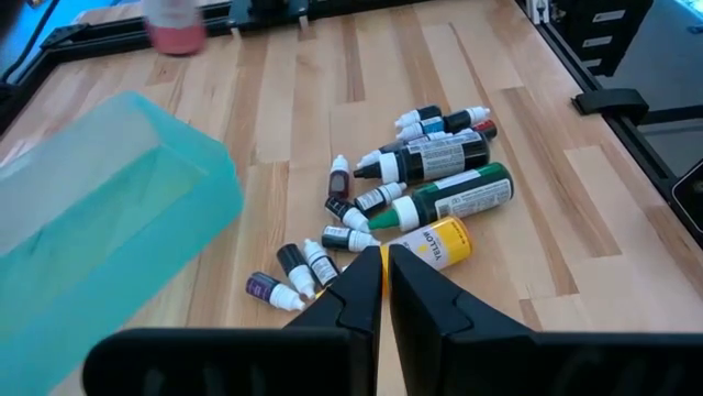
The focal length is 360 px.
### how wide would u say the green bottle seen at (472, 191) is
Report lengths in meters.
roughly 0.028 m

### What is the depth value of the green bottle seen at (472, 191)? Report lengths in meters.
roughly 0.281 m

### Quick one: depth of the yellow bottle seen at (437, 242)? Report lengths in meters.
roughly 0.257 m

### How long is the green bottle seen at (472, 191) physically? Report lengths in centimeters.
roughly 11.9 cm

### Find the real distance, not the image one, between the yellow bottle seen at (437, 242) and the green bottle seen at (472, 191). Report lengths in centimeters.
roughly 5.6 cm

